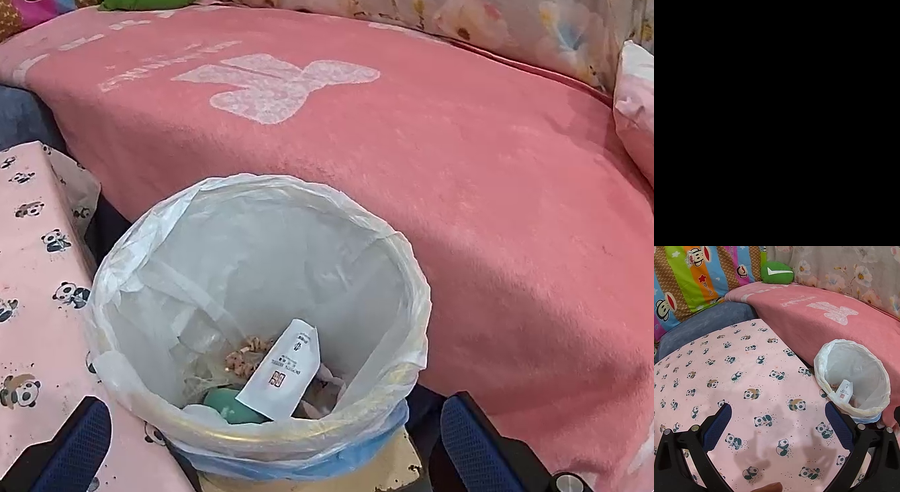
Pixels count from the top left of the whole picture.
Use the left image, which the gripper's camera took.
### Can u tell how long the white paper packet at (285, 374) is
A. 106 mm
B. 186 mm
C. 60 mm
A

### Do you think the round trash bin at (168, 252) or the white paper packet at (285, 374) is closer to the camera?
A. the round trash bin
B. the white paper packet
A

